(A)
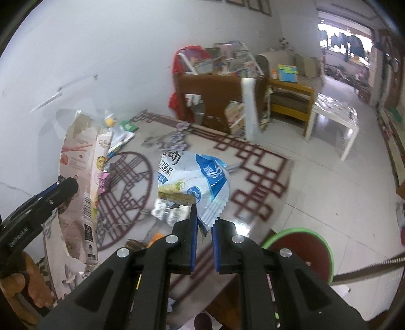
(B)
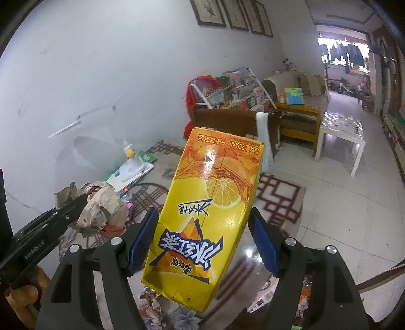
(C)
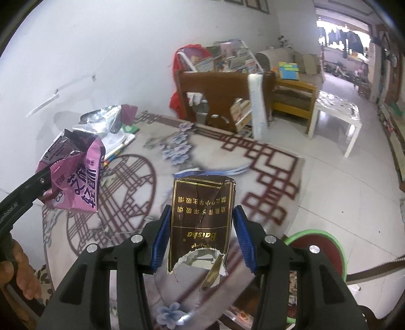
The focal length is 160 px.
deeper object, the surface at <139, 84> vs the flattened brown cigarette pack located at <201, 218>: surface at <139, 84>
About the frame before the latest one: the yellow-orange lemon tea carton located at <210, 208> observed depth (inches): 3.9
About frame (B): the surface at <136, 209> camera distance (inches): 21.9
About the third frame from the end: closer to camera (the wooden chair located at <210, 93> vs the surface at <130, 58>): wooden chair located at <210, 93>
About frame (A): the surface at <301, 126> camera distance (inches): 64.5
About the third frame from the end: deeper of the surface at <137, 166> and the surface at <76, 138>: surface at <137, 166>
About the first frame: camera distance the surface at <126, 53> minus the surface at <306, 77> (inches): -51.2
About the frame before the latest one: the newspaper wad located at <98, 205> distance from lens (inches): 4.9
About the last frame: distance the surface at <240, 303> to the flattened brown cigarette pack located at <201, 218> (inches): 11.3
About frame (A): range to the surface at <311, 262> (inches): 13.4
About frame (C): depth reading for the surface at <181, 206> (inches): 4.4
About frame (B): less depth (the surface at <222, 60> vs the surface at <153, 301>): surface at <153, 301>
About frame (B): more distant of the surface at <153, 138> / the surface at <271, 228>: surface at <153, 138>
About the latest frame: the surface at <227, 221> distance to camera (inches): 4.1
